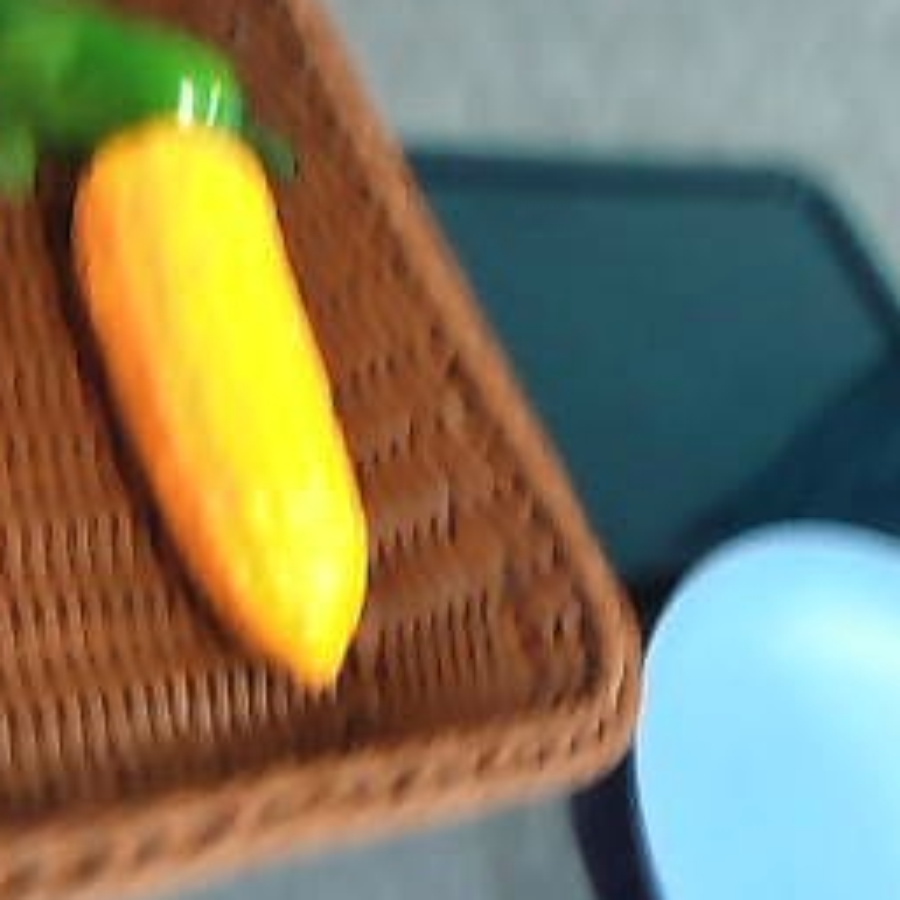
The estimated width of the long orange-yellow corn cob seen at x=222, y=393 is five centimetres.
Based on the photo, the length of the long orange-yellow corn cob seen at x=222, y=393 is estimated at fourteen centimetres.
Of the long orange-yellow corn cob seen at x=222, y=393 and the brown woven wicker basket seen at x=155, y=814, the one farther from the camera is the long orange-yellow corn cob.
